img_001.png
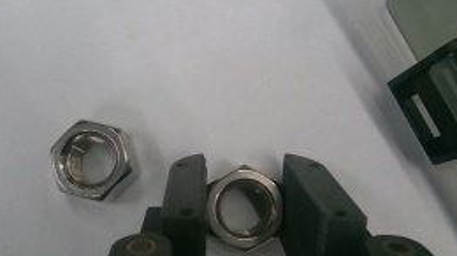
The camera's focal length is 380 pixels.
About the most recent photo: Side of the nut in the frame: left.
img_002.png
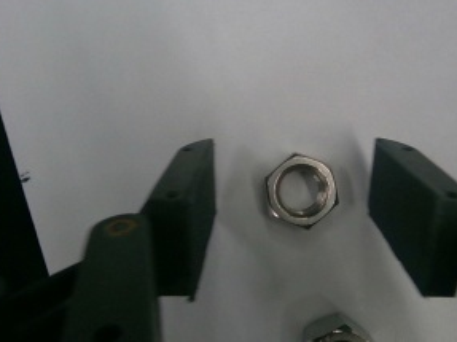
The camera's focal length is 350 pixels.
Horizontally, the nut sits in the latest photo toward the right.
